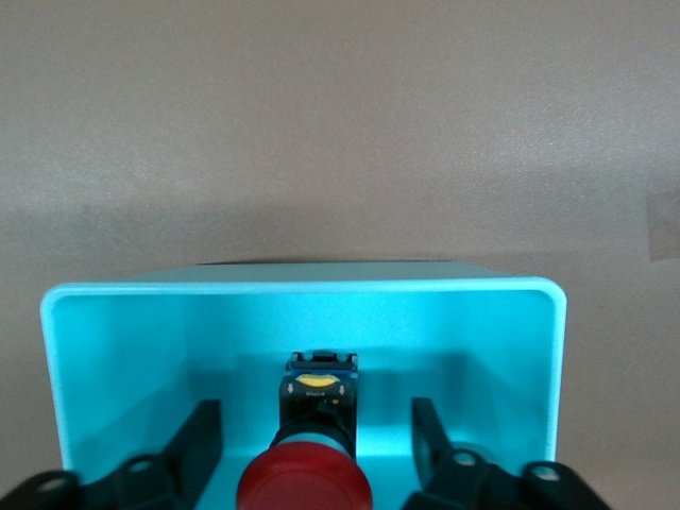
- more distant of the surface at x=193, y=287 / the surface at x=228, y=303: surface at x=228, y=303
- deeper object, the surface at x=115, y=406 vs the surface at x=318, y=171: surface at x=318, y=171
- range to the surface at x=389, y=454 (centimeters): 19
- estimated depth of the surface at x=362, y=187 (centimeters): 17
